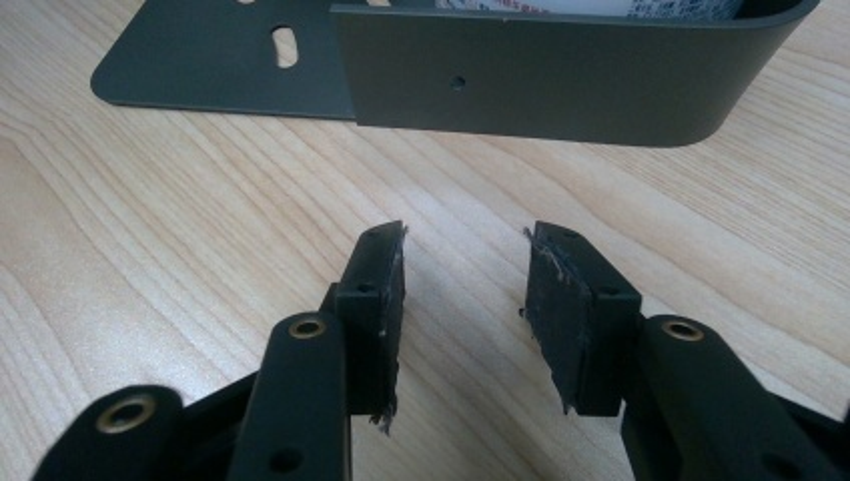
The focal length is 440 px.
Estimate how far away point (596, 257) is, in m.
0.077
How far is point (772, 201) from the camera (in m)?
0.123
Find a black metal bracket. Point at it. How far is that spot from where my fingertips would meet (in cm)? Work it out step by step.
Where the fingertips would meet: at (458, 265), depth ≈ 11.2 cm
Black metal bracket: at (570, 77), depth ≈ 11.6 cm
Ahead = object depth − fingertip depth = 11.6 − 11.2 = 0.4 cm
Right of the fingertips ≈ 3.0 cm
Down from the fingertips ≈ -5.0 cm
Distance = √(ahead² + right² + down²) = √(0.4² + 3.0² + (-5.0)²) = 5.8 cm
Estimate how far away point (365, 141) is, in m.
0.139
